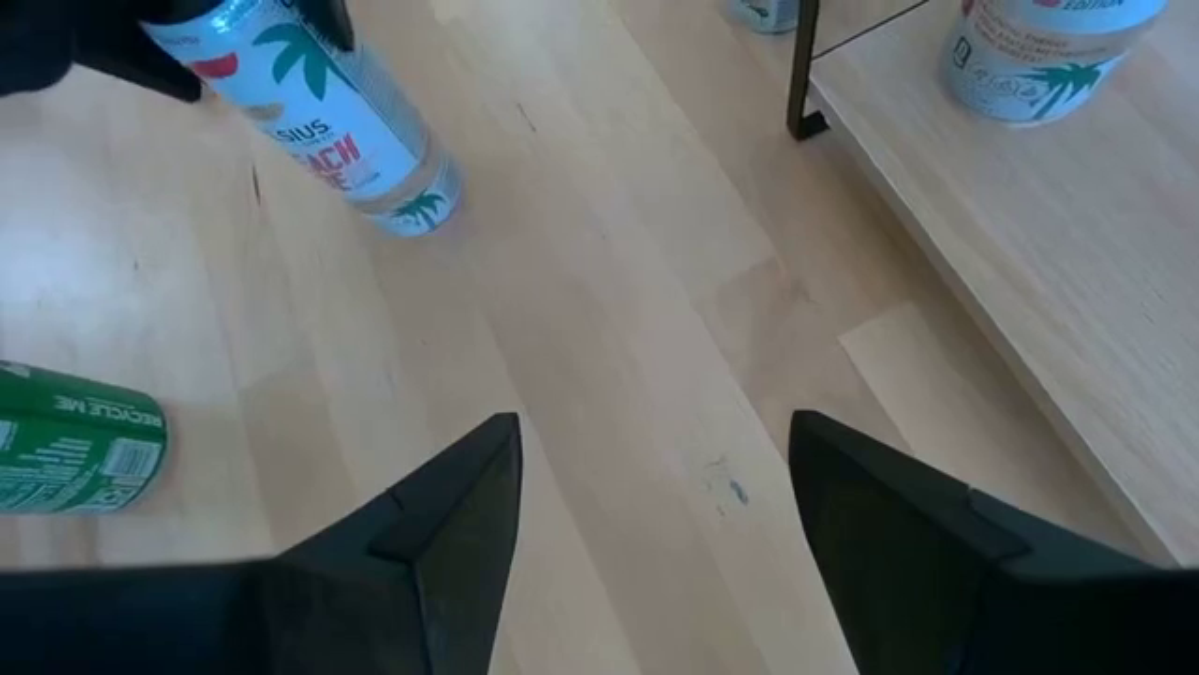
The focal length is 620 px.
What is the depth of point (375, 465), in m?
0.30
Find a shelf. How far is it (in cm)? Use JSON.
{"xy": [1014, 244], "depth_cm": 22.4}
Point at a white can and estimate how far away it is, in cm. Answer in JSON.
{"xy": [1031, 55], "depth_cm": 20.6}
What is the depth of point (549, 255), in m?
0.31
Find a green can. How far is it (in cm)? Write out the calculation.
Location: (77, 441)
Edges: (85, 379), (85, 510)
Size in the image = 510 − 379 = 131 px
Physical size ≈ 6.3 cm
Depth = focal length × physical size ÷ size in the image = 620 × 6.3 ÷ 131 = 29.8 cm
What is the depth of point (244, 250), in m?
0.36
